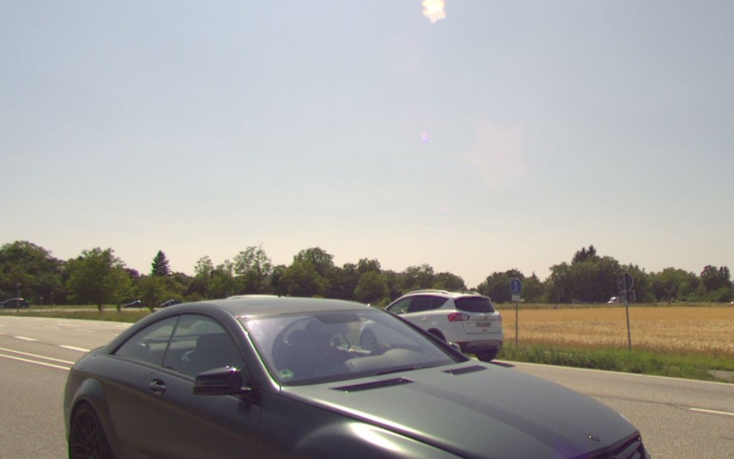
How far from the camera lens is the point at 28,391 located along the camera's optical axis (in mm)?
10812

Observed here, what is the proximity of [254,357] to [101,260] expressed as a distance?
7685cm

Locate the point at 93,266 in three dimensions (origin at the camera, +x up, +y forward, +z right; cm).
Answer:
(-430, 7626, -2984)

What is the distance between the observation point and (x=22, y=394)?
10565 millimetres

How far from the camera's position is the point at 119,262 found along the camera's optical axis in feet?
252

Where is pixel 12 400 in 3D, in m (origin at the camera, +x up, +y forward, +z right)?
(-2.42, 9.84, -5.00)

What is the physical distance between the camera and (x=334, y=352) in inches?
210

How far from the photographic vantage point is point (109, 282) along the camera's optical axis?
76753 mm

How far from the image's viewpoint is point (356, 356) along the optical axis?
5.28 m

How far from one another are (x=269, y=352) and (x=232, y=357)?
51 centimetres

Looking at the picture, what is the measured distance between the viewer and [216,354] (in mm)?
5761

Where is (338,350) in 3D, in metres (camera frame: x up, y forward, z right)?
(-0.98, 5.35, -0.22)

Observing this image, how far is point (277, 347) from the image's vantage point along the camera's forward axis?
211 inches

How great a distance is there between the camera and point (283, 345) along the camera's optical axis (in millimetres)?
5368

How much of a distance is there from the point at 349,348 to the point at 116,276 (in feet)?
254
